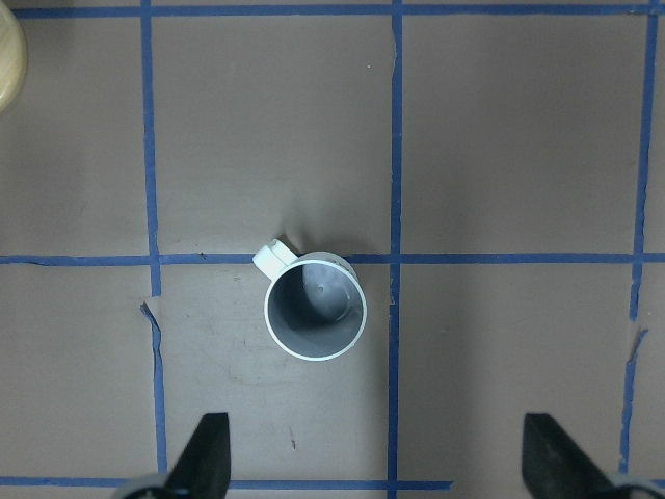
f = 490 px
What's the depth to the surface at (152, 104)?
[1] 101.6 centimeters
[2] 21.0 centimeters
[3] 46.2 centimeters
3
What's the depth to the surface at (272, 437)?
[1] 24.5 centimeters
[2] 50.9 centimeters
2
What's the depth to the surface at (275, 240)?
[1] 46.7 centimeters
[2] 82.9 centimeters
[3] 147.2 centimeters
1
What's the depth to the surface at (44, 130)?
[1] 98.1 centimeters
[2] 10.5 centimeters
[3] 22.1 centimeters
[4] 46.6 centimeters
4
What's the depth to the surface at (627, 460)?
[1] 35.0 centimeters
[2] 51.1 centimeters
2
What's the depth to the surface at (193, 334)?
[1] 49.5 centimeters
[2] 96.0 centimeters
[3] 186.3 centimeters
1
